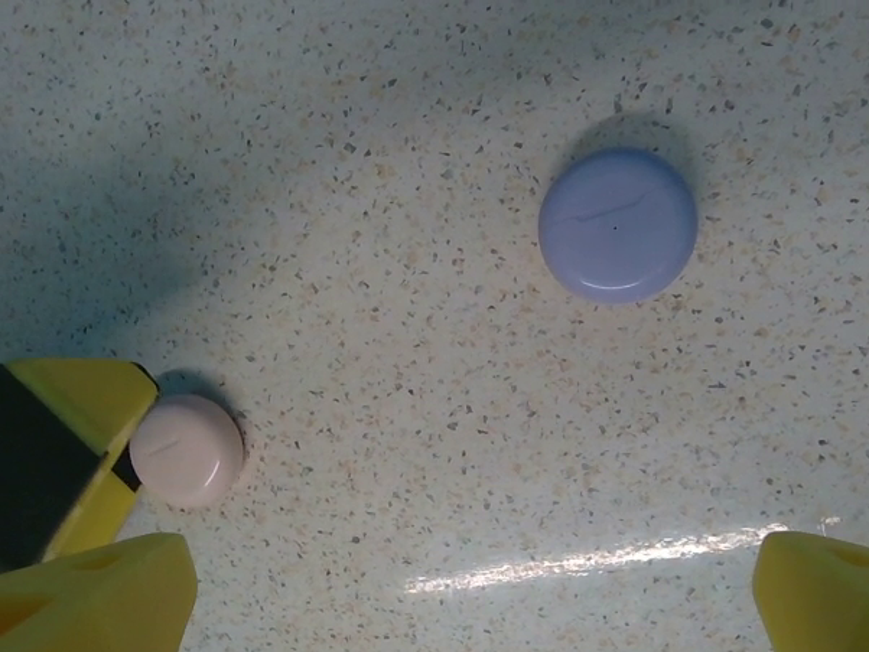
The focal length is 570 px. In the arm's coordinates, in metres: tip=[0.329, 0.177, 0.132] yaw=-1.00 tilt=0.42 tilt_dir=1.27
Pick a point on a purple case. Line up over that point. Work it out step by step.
Purple case: pixel (617, 224)
Spot straight below the gripper: (562, 400)
Offset right in the picture ≈ 0.019 m
Offset up in the picture ≈ 0.061 m
Picture right, in the arm's axes = (cos(yaw), sin(yaw)) = (cos(-1.00), sin(-1.00)) = (0.540, -0.841)
Picture up, in the arm's axes = (-sin(yaw), cos(yaw)) = (0.841, 0.540)
Move = offset right × picture right + offset up × picture up = 0.019 × (0.540, -0.841) + 0.061 × (0.841, 0.540) = (0.062, 0.017) m
Goal = tip + move = (0.329, 0.177) + (0.062, 0.017) = (0.391, 0.194) m
Length of the move = √(0.062² + 0.017²) = 0.064 m
Lined up already (within 0.02 m)? 0.064 ≥ 0.02, so no
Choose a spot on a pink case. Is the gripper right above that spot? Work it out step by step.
Pink case: pixel (188, 450)
Spot straight below the gripper: (562, 400)
Offset right in the picture ≈ -0.159 m
Offset up in the picture ≈ -0.027 m
Picture right, in the arm's axes = (cos(yaw), sin(yaw)) = (cos(-1.00), sin(-1.00)) = (0.540, -0.841)
Picture up, in the arm's axes = (-sin(yaw), cos(yaw)) = (0.841, 0.540)
Move = offset right × picture right + offset up × picture up = -0.159 × (0.540, -0.841) + (-0.027) × (0.841, 0.540) = (-0.109, 0.119) m
Goal = tip + move = (0.329, 0.177) + (-0.109, 0.119) = (0.220, 0.296) m
Length of the move = √((-0.109)² + 0.119²) = 0.161 m
Lined up (within 0.02 m)? 0.161 ≥ 0.02, so no
